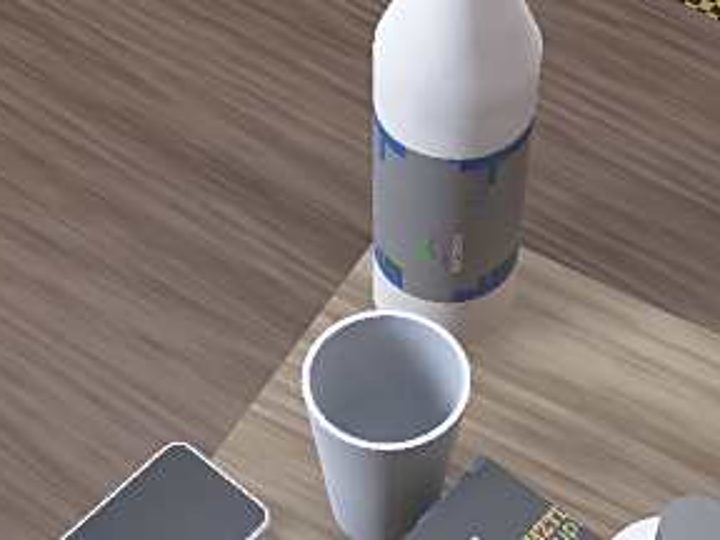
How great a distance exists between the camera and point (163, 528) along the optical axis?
33.32 inches

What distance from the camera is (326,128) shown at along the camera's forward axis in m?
1.019

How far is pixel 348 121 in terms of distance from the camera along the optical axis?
1.022 meters

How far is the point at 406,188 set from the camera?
2.728ft

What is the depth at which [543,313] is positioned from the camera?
936mm

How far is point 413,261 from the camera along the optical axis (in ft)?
2.856
